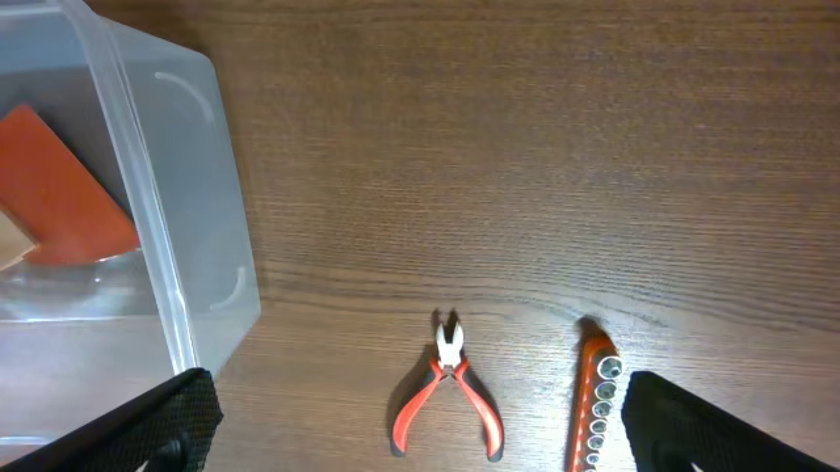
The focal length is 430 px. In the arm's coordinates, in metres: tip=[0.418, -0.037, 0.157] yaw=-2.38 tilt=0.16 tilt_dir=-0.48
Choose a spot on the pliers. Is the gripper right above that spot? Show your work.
Pliers: at (450, 365)
Going straight down, the gripper lands at: (432, 219)
Error right in the image ≈ 0.013 m
Error up in the image ≈ -0.095 m
Image right, in the arm's axes = (cos(yaw), sin(yaw)) = (cos(-2.38), sin(-2.38)) = (-0.724, -0.690)
Image up, in the arm's axes = (-sin(yaw), cos(yaw)) = (0.690, -0.724)
Move = error right × image right + error up × image up = 0.013 × (-0.724, -0.690) + (-0.095) × (0.690, -0.724) = (-0.075, 0.060) m
New position = tip + move = (0.418, -0.037) + (-0.075, 0.060) = (0.343, 0.023) m
Length of the move = √((-0.075)² + 0.060²) = 0.096 m
Lined up (within 0.02 m)? 0.096 ≥ 0.02, so no
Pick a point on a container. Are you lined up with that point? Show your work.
Container: at (145, 315)
Going straight down, the gripper lands at: (432, 219)
Error right in the image ≈ -0.195 m
Error up in the image ≈ -0.073 m
Image right, in the arm's axes = (cos(yaw), sin(yaw)) = (cos(-2.38), sin(-2.38)) = (-0.724, -0.690)
Image up, in the arm's axes = (-sin(yaw), cos(yaw)) = (0.690, -0.724)
Move = error right × image right + error up × image up = -0.195 × (-0.724, -0.690) + (-0.073) × (0.690, -0.724) = (0.091, 0.187) m
New position = tip + move = (0.418, -0.037) + (0.091, 0.187) = (0.509, 0.150) m
Length of the move = √(0.091² + 0.187²) = 0.208 m
Lined up (within 0.02 m)? 0.208 ≥ 0.02, so no
